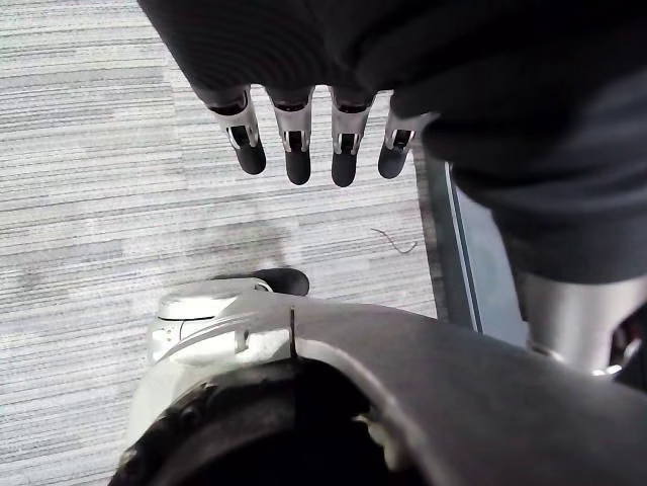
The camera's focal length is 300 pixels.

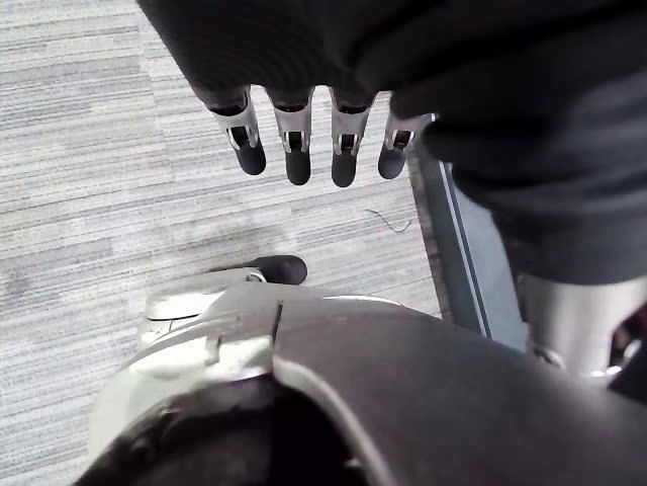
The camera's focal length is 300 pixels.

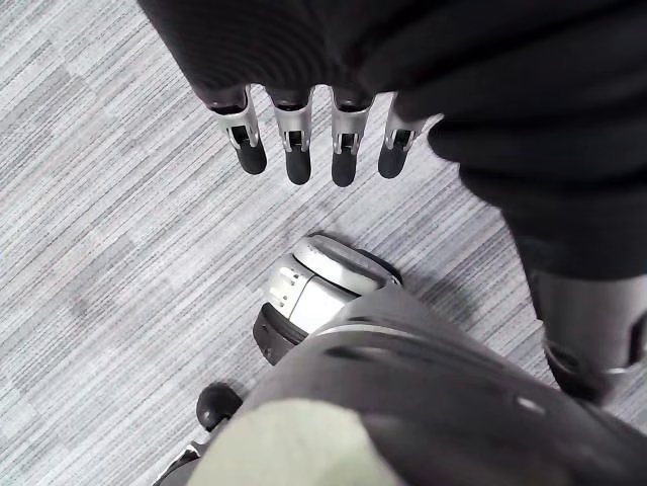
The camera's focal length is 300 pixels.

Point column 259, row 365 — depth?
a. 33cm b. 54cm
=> b.
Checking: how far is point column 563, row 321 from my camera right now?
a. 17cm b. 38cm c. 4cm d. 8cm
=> d.
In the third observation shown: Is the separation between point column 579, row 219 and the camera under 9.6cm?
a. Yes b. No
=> a.
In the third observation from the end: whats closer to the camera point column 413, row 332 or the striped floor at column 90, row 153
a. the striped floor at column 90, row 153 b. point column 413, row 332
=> b.
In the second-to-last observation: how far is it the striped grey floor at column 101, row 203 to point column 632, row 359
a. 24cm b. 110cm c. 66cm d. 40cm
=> c.
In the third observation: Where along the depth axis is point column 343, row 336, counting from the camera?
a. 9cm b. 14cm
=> b.
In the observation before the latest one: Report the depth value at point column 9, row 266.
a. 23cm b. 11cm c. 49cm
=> c.
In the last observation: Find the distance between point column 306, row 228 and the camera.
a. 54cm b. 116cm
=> a.
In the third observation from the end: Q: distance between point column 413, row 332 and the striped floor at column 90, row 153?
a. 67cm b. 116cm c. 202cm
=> a.
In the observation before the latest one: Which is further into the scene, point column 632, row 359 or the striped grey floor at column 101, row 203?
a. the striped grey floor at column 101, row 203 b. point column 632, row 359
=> a.
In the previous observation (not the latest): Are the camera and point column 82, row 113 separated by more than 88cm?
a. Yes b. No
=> b.
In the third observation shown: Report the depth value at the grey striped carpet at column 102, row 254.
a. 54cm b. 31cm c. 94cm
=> a.
